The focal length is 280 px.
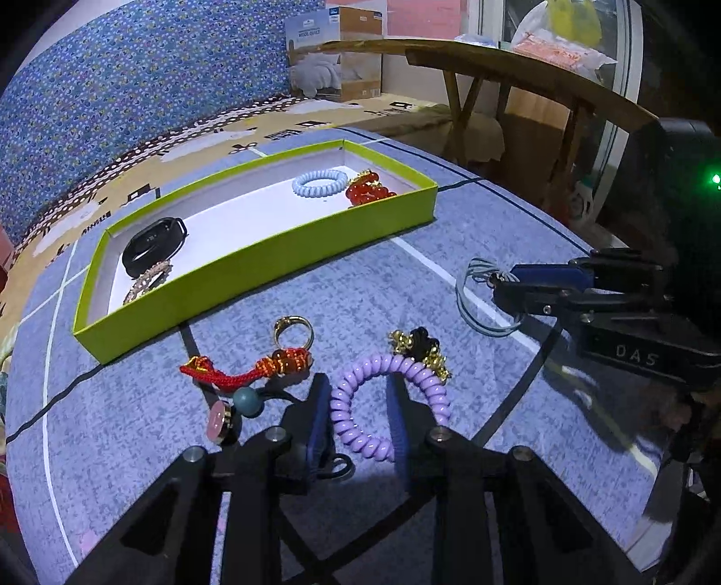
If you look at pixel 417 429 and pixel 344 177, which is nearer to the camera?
pixel 417 429

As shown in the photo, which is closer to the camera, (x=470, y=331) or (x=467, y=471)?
(x=467, y=471)

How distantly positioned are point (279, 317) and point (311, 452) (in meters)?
0.094

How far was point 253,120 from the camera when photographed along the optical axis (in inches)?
33.96

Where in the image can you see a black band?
(155, 245)

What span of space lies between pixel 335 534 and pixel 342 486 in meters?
0.022

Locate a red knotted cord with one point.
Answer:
(229, 381)

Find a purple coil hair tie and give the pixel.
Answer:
(356, 431)

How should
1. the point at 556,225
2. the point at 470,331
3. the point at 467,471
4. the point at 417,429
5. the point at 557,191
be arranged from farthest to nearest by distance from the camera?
the point at 557,191
the point at 556,225
the point at 470,331
the point at 417,429
the point at 467,471

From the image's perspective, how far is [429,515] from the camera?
3.39 inches

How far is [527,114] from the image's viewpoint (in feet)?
2.648

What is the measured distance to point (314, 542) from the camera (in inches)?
3.10

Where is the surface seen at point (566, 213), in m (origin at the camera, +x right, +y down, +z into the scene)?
(0.904, -0.413, 0.887)

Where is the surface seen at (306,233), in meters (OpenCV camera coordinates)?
(-0.030, -0.045, 0.159)

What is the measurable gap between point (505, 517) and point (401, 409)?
0.174ft

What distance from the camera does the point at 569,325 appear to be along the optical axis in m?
0.104

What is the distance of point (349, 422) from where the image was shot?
0.113 metres

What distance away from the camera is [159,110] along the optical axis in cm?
76.6

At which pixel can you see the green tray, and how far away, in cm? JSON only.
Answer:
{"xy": [271, 265], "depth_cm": 16.0}

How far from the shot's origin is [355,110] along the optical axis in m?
0.857

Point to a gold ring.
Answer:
(293, 329)

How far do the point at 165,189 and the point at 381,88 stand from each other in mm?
1366

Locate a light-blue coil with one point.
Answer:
(319, 182)
